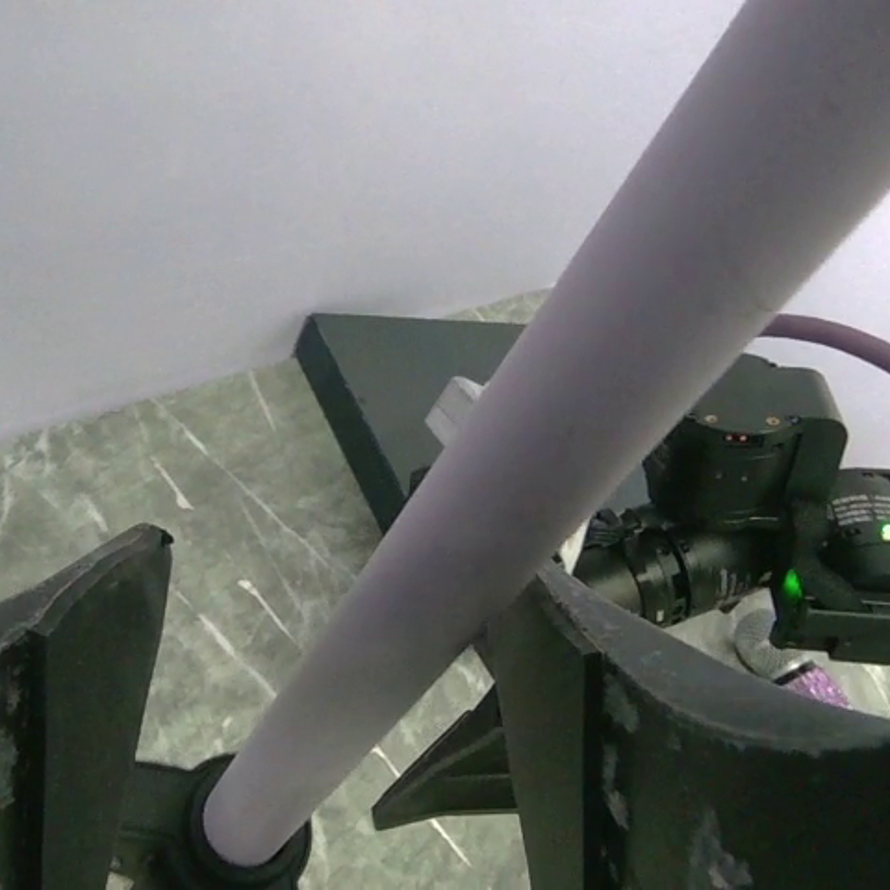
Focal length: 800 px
1. How far to the side of the end effector does the pole @ x=835, y=84 lie?
45 mm right
